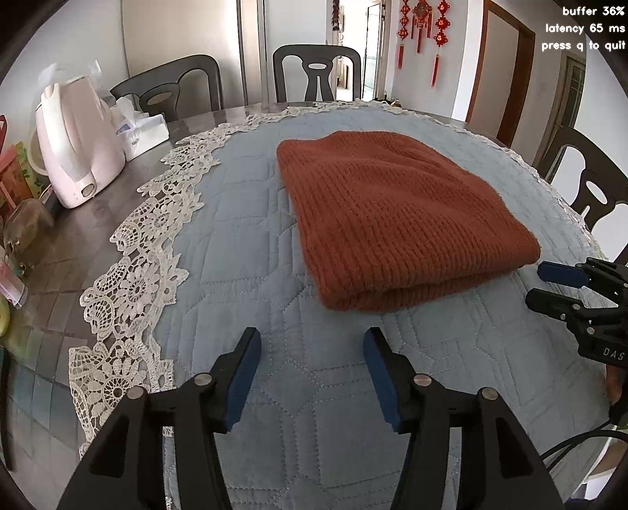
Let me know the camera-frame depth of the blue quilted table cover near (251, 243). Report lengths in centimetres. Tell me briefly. About 16.9 centimetres.
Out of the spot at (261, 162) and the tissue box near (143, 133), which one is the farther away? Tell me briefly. The tissue box near (143, 133), I'd say.
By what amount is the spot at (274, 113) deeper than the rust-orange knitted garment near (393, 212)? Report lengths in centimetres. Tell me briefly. 27.1 centimetres, approximately.
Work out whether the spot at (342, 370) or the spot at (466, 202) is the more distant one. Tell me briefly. The spot at (466, 202), by depth.
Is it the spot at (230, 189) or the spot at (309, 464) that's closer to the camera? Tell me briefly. Pretty sure it's the spot at (309, 464).
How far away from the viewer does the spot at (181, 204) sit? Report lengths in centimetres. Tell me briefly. About 20.5 centimetres from the camera.
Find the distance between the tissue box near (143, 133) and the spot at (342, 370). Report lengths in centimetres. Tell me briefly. About 47.5 centimetres, straight-line.
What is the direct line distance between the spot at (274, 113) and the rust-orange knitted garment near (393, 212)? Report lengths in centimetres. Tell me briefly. approx 39.8 centimetres
